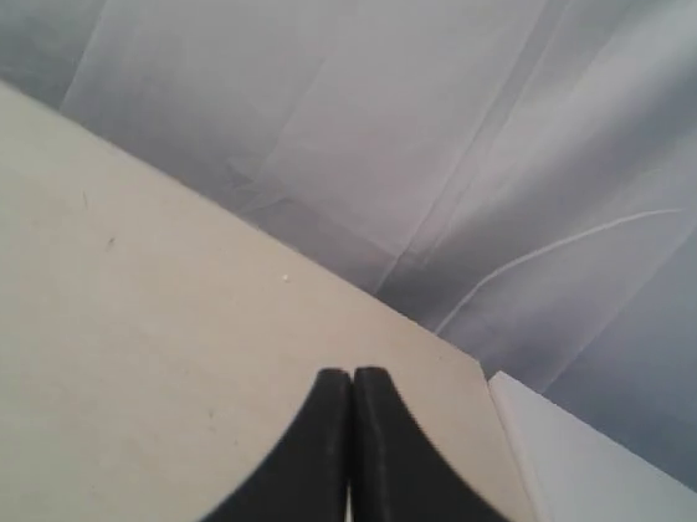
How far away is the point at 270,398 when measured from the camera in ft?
1.54

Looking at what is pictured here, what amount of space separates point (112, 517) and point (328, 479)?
0.28 meters

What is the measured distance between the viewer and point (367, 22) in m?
0.70

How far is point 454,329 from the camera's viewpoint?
2.921 ft

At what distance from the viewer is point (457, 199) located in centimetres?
79.5

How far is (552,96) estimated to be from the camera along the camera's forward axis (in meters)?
0.73

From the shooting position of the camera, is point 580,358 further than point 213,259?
Yes

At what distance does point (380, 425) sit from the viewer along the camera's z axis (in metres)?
0.09

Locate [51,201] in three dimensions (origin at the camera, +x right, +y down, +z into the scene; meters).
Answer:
(-0.241, -0.048, 0.503)

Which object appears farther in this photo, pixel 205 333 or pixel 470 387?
pixel 470 387

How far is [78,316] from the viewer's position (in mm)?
417

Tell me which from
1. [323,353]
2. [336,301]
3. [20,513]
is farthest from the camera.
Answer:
[336,301]

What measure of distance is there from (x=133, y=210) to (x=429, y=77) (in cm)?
37.5

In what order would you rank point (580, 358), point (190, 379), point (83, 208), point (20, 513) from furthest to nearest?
point (580, 358)
point (83, 208)
point (190, 379)
point (20, 513)

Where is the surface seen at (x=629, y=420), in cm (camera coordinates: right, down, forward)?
(42.4, 24.1, 93.2)

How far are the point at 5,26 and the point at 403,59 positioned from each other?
47.0 centimetres

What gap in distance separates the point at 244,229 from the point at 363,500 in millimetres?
602

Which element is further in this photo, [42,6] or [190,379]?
[42,6]

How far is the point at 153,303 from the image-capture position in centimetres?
47.6

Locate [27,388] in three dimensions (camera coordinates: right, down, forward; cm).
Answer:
(-17.8, 7.1, 34.8)

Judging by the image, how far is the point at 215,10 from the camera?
2.311ft

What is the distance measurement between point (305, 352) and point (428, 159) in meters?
0.34

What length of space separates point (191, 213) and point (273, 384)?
0.761ft
